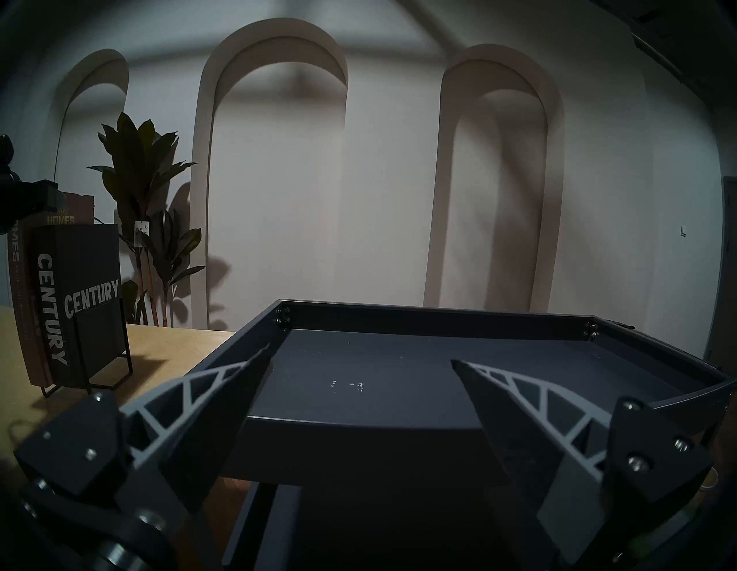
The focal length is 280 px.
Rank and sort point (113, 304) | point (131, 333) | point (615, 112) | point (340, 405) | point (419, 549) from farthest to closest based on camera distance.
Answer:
point (615, 112) > point (131, 333) > point (113, 304) > point (419, 549) > point (340, 405)

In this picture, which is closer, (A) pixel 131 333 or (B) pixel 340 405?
(B) pixel 340 405

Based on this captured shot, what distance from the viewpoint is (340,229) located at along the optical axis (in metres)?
1.472

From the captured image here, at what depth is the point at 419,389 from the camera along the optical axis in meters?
0.345

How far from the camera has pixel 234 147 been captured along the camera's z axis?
1540 mm

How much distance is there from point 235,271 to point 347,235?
0.735m

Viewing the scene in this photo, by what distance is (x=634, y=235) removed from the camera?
1.572m

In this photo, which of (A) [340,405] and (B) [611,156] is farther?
(B) [611,156]

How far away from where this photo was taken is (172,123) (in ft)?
4.311

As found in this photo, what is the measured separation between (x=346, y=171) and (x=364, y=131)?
0.230 meters

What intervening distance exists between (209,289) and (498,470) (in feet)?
5.972

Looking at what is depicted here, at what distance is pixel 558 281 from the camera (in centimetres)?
158.3

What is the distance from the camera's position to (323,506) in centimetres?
41.2

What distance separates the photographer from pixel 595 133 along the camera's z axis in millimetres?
1460

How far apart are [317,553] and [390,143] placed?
1.568m

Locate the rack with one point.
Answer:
(101, 351)

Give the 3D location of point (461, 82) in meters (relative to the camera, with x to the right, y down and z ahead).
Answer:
(0.593, -1.246, 1.560)

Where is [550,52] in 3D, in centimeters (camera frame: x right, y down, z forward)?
(114.2, -143.7, 136.9)

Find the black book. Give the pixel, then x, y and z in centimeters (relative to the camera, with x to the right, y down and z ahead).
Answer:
[86,295], at (-40.1, 1.5, 33.7)
